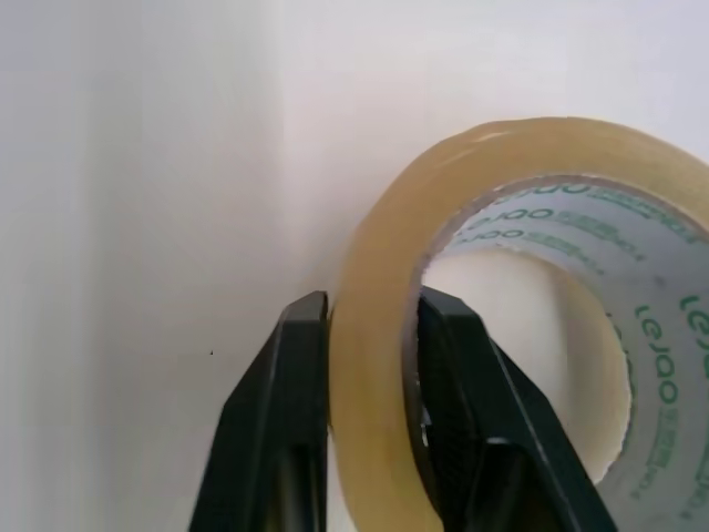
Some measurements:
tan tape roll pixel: (521, 166)
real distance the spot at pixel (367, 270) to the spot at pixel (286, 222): 4.7 centimetres
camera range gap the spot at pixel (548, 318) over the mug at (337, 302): Not in frame
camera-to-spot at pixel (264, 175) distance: 11.8 centimetres
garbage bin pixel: Not found
